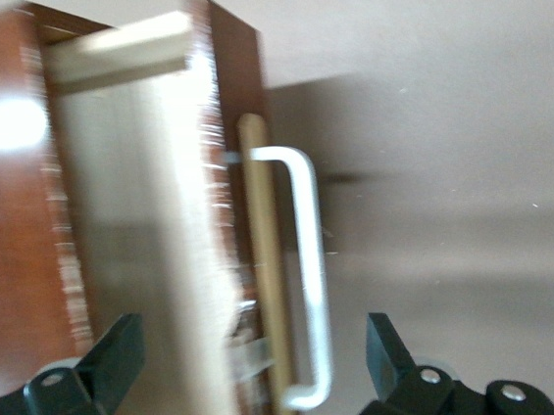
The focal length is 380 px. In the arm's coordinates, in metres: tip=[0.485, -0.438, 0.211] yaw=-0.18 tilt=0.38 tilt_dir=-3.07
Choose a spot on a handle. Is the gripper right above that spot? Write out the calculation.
Handle: pixel (298, 397)
Where the gripper would land: (303, 267)
Gap right in the picture ≈ -0.001 m
Gap up in the picture ≈ -0.082 m
Picture right, in the arm's axes = (cos(yaw), sin(yaw)) = (cos(-0.18), sin(-0.18)) = (0.984, -0.179)
Picture up, in the arm's axes = (-sin(yaw), cos(yaw)) = (0.179, 0.984)
Move = gap right × picture right + gap up × picture up = -0.001 × (0.984, -0.179) + (-0.082) × (0.179, 0.984) = (-0.016, -0.081) m
New position = tip + move = (0.485, -0.438) + (-0.016, -0.081) = (0.469, -0.519) m
Distance to move = √((-0.016)² + (-0.081)²) = 0.083 m
Lined up (within 0.02 m)? 0.083 ≥ 0.02, so no
